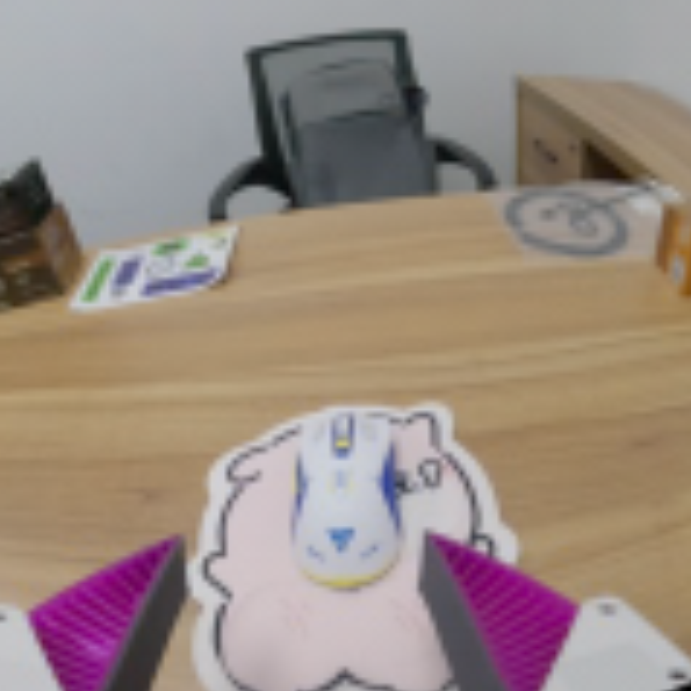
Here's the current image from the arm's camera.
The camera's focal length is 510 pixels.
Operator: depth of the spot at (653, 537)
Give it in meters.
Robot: 0.265 meters
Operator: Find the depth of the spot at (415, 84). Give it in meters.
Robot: 1.161 meters
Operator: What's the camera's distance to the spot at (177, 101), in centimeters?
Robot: 149.5 centimeters
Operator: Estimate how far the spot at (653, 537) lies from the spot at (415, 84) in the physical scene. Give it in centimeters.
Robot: 118.8 centimeters
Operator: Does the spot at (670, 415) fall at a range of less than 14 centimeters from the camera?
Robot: no
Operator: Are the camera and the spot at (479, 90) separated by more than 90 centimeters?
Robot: yes
